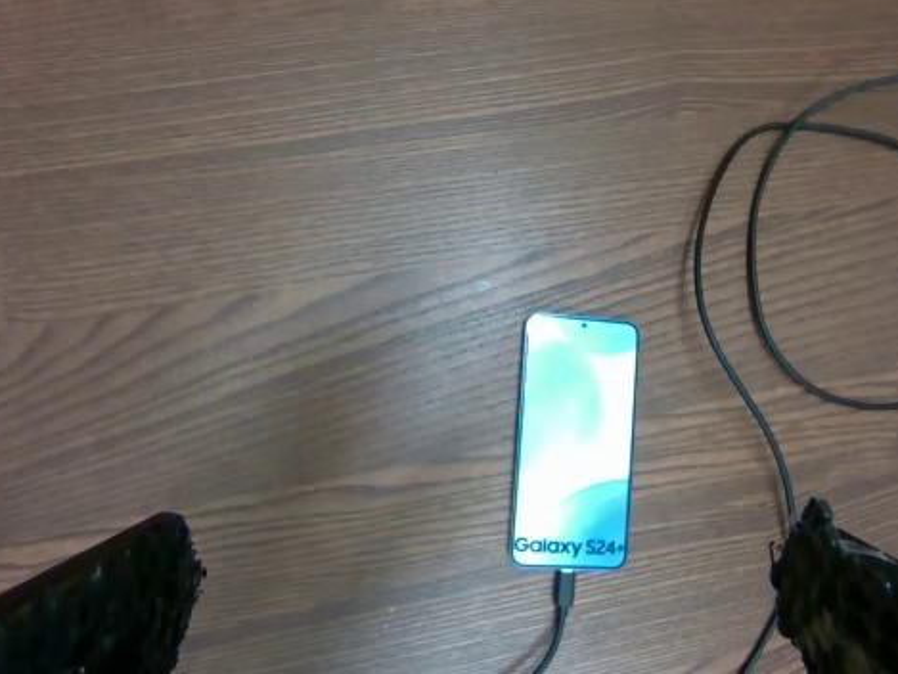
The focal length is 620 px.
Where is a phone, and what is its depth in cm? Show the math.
Location: (571, 493)
Edge pixels: (567, 567), (581, 317)
Span in the image = √((581 − 567)² + (567 − 317)²) = 250 px
Physical span ≈ 15.7 cm
Depth = focal length × physical span / span in the image = 620 × 15.7 / 250 = 38.9 cm
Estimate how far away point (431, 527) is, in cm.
38.4
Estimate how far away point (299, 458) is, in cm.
37.5
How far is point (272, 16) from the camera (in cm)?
39.3
